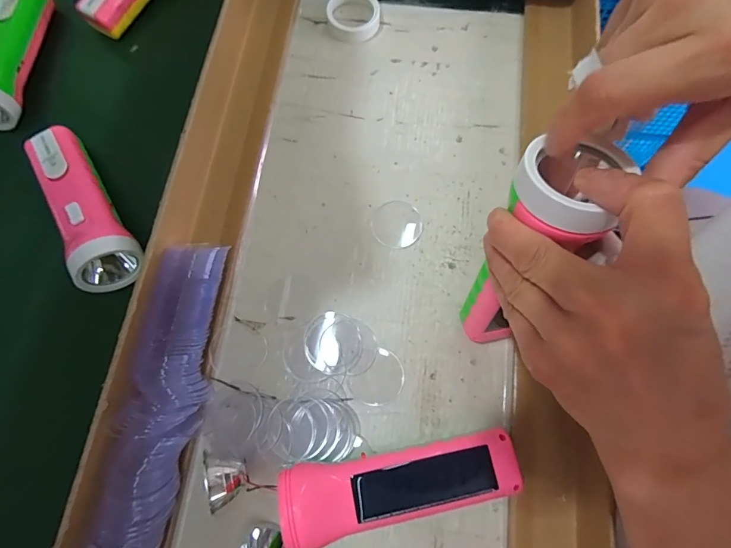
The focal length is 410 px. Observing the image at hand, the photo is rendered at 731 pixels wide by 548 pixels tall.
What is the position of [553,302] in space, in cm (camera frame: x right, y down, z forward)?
(8.3, 1.2, 17.9)

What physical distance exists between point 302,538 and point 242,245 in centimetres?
21.8

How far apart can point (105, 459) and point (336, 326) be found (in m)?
0.174

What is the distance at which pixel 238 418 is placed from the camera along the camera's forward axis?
0.987 ft

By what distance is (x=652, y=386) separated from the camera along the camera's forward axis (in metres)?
0.160

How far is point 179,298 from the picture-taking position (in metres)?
0.285

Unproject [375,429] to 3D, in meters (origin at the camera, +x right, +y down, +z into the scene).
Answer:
(0.007, 0.116, 0.302)

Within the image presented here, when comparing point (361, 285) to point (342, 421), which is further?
point (361, 285)

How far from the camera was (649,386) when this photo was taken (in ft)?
0.525

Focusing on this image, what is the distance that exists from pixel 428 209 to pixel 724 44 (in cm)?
23.0

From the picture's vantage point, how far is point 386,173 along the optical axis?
1.193 ft

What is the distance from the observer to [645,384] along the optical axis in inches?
6.31

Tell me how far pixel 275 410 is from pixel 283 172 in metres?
0.204

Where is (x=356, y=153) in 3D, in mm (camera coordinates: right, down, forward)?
(-8, -110, 370)

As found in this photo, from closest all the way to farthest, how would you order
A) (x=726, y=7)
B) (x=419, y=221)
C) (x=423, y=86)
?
(x=726, y=7) → (x=419, y=221) → (x=423, y=86)

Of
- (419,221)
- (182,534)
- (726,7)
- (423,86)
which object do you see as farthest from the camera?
(423,86)

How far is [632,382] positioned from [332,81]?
355 mm

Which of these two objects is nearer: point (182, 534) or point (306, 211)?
point (182, 534)

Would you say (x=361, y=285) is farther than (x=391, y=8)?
No

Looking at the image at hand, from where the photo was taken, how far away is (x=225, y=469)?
0.274m

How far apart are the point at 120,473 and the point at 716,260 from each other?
417mm

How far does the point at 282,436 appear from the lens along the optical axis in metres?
0.292

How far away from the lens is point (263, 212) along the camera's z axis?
352mm
